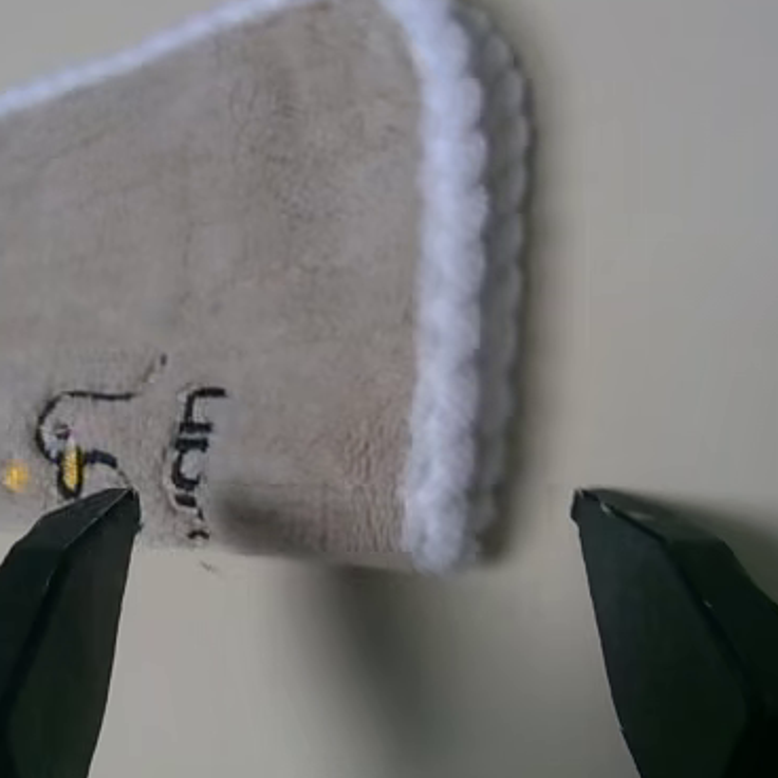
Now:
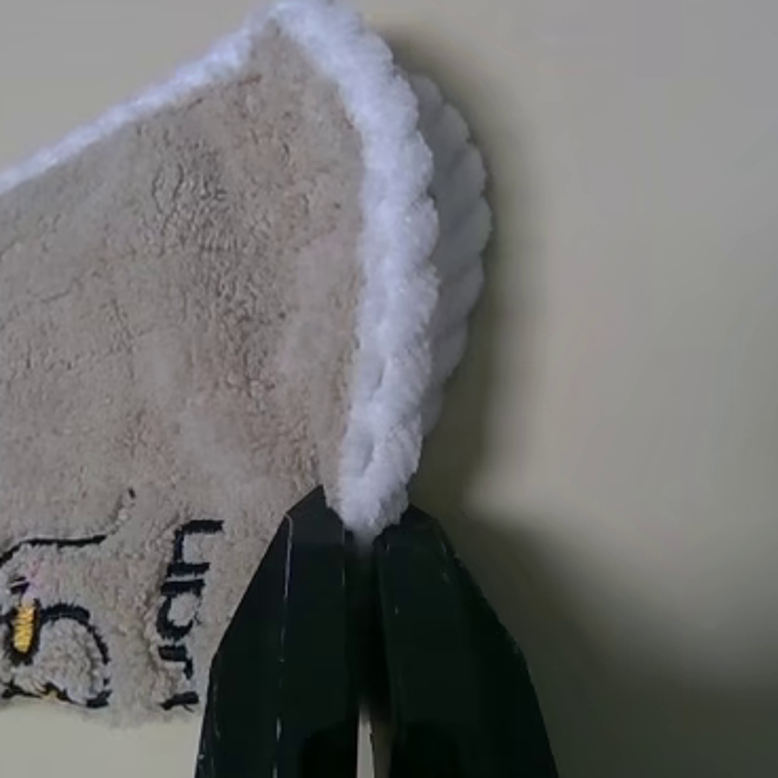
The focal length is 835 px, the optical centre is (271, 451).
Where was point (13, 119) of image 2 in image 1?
[130, 3]
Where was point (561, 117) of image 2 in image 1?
[656, 13]
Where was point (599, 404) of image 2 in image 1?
[665, 267]
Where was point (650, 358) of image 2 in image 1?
[715, 227]
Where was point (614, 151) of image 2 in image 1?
[701, 45]
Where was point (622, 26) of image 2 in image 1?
out of view
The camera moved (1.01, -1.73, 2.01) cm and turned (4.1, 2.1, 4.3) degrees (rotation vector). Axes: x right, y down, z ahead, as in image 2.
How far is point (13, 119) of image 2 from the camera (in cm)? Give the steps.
Match in image 1: (130, 3)
Lens distortion: small
With the camera's turn undone = (130, 3) rotated by (-4.1, -2.1, -4.3) degrees = (74, 87)
Disparity in x = 74 − 13 = 61 px
Pixels from centre = 74 − 271 = -197 px
Depth = (focal length × move right − pixels from centre × move ahead) ÷ disparity = (835 × 1.01 − (-197) × 2.01) ÷ 61 = (843.35 − (-395.97)) ÷ 61 = 1239.32 ÷ 61 = 20.3 cm
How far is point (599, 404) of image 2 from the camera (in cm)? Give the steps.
Match in image 1: (665, 267)
Lens distortion: small
With the camera's turn undone = (665, 267) rotated by (-4.1, -2.1, -4.3) degrees = (611, 304)
Disparity in y = 304 − 404 = -100 px
Pixels from centre = 304 − 451 = -147 px
Depth = (focal length × move down − pixels from centre × move ahead) ÷ disparity = (835 × (-1.73) − (-147) × 2.01) ÷ (-100) = (-1444.55 − (-295.47)) ÷ (-100) = -1149.08 ÷ (-100) = 11.5 cm
